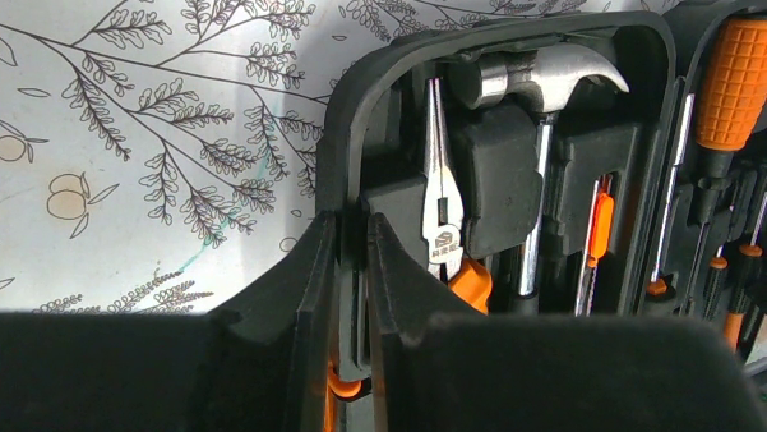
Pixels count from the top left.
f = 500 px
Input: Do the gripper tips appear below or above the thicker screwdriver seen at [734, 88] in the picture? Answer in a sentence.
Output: The gripper tips appear below the thicker screwdriver seen at [734, 88] in the picture.
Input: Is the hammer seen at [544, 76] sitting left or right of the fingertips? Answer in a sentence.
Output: With the gripper as reference, the hammer seen at [544, 76] sits to the right.
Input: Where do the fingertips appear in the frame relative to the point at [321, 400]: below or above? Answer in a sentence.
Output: The fingertips appear above the point at [321, 400] in the frame.
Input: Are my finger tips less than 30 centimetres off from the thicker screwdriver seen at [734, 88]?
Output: Yes.
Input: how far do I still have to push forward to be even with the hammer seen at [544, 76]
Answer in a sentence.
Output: The forward distance from the fingertips along the gripper's axis to the hammer seen at [544, 76] is 4.7 centimetres.
